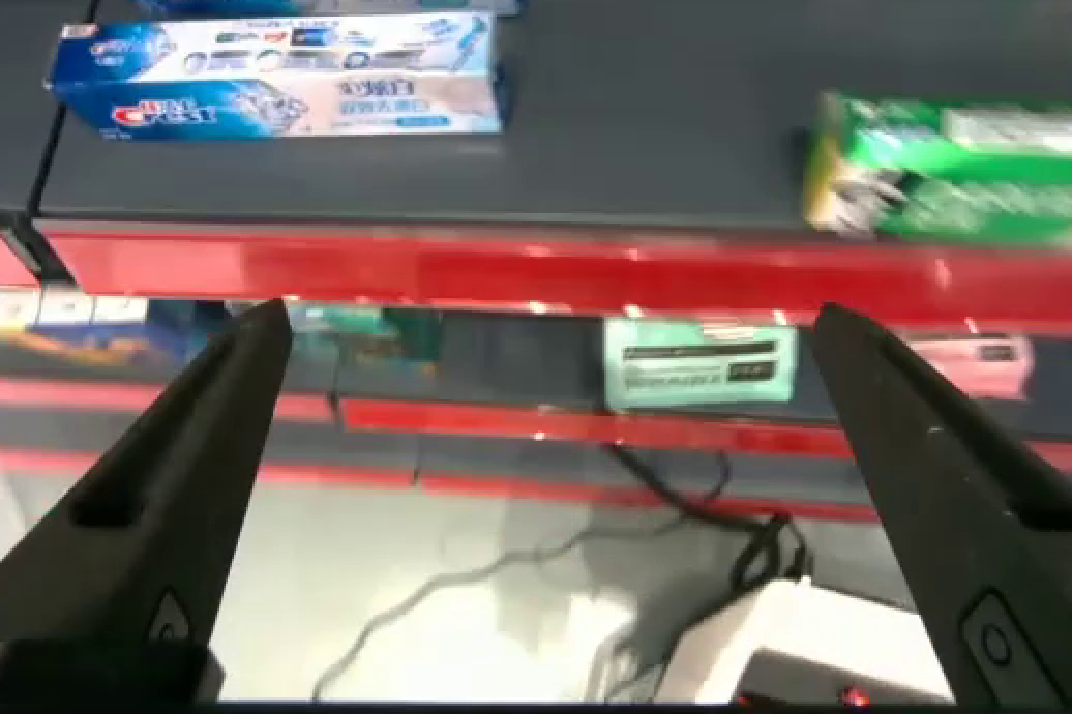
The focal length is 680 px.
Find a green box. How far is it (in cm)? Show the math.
Pixel: (957, 172)
Endpoints: (983, 244), (987, 103)
Apparent span = sqrt((987 - 983)**2 + (244 - 103)**2) = 141 px
Physical span ~ 5.3 cm
Depth = focal length * physical span / apparent span = 680 * 5.3 / 141 = 25.6 cm
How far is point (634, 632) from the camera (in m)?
1.11
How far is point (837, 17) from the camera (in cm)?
30.3
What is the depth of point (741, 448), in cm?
68.6
